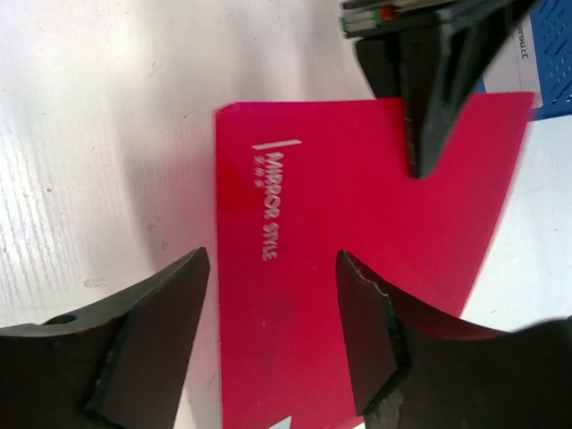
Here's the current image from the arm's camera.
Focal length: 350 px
Q: Need the left-right offset of the red folder located at (315, 183) wrt the fingertips.
A: right: 2.0 centimeters
Q: How far should the end effector advance along its axis to be level with the red folder located at (315, 183)?
A: approx. 4.0 centimeters
